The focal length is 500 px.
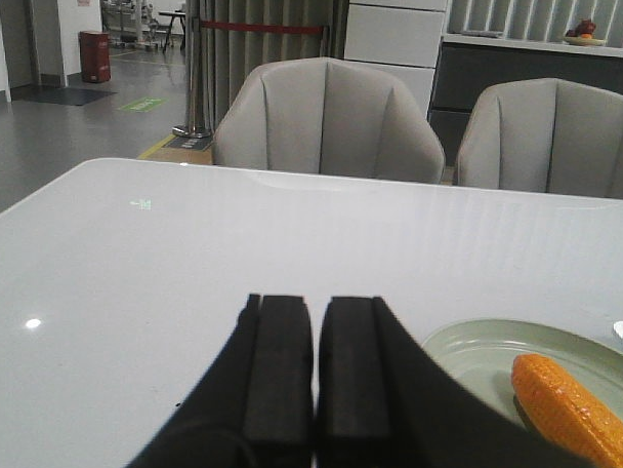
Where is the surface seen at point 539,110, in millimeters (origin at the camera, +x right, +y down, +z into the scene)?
(537, -291, 1173)

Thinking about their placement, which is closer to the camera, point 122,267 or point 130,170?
point 122,267

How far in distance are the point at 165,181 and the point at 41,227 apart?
224 mm

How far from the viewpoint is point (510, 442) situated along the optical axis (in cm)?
6.7

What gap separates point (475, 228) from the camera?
0.713 metres

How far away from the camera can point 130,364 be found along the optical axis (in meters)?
0.393

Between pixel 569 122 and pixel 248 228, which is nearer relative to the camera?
pixel 248 228

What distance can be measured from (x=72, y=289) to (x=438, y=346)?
13.33 inches

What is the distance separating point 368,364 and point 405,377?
0.012 meters

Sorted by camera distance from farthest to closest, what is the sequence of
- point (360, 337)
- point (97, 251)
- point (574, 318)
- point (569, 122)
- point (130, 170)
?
point (569, 122)
point (130, 170)
point (97, 251)
point (574, 318)
point (360, 337)

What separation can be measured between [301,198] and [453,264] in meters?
0.265

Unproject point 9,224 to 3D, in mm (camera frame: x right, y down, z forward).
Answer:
(-344, -11, 581)

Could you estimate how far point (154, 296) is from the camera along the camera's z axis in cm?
48.6

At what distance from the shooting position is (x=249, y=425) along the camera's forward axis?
0.246 ft

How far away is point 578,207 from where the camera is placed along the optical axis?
82.9cm

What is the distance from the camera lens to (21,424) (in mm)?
333

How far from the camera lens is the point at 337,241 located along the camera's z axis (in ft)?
2.079

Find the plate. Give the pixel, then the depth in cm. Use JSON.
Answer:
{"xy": [481, 348], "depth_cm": 42.8}
